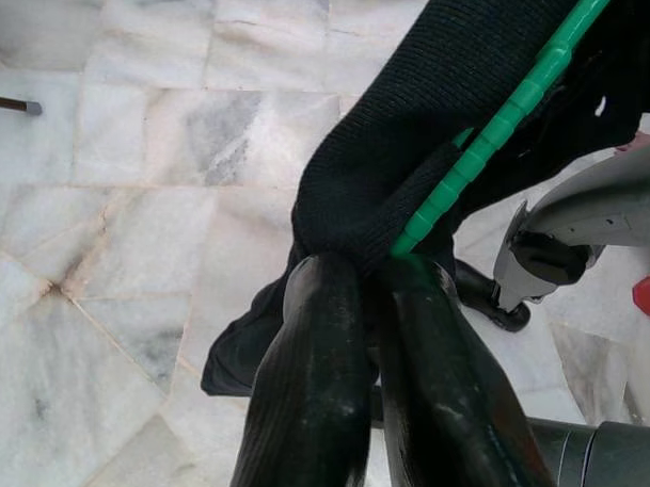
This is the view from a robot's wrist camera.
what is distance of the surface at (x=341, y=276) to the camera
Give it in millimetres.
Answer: The depth is 73 mm.
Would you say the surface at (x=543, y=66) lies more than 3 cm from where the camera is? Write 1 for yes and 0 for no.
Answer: 1
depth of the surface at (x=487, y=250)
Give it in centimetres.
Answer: About 80.2 cm.
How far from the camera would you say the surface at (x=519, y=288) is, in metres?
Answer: 0.536 m.
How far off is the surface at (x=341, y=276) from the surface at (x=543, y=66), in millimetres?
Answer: Just about 51 mm.
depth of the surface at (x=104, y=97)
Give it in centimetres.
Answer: Looks like 89.8 cm.
